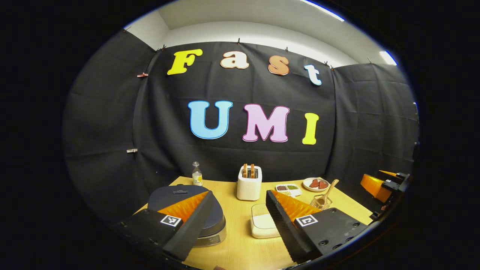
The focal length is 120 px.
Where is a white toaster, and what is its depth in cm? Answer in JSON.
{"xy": [249, 183], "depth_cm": 56.4}
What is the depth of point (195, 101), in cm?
82.4
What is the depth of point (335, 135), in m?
0.787
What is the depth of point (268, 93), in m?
0.834
